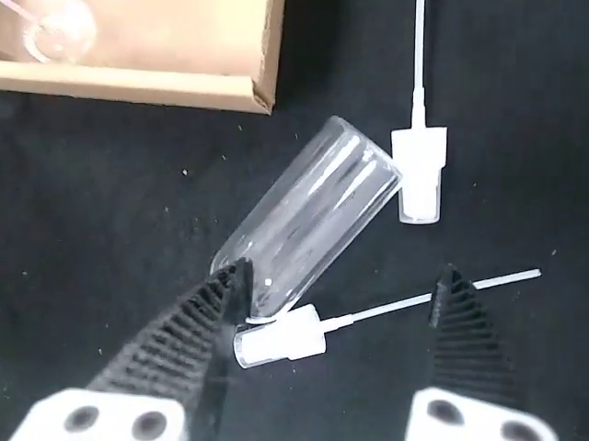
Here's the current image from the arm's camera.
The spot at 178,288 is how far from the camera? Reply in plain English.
Judging by eye, the spot at 178,288 is 22.1 cm from the camera.
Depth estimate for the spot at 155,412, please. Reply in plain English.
The spot at 155,412 appears at a camera distance of 7.5 cm.
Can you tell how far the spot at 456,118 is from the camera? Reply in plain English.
The spot at 456,118 appears at a camera distance of 19.1 cm.
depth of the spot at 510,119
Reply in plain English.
The image puts the spot at 510,119 at a depth of 18.8 cm.
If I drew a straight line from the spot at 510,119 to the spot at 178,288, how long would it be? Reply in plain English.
A straight line from the spot at 510,119 to the spot at 178,288 would be 18.0 cm long.
